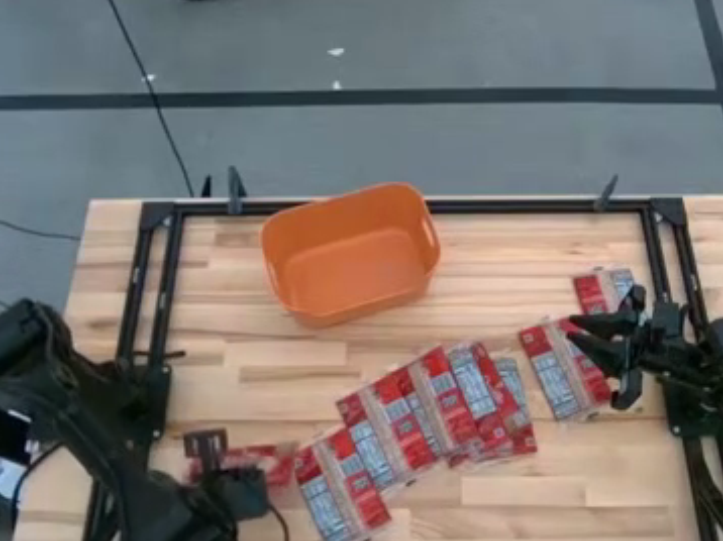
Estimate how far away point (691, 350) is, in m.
0.84
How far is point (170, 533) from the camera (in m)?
0.65
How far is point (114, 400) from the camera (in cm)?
88.3
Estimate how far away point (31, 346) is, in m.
0.67
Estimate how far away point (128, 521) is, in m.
0.64
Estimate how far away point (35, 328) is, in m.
0.67
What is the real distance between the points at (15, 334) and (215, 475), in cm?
30.6
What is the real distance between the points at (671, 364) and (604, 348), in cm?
8.9
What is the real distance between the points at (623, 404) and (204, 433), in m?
0.54
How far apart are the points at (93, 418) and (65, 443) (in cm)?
3.4
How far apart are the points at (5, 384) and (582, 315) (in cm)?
67.8
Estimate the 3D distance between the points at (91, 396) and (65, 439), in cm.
25.0
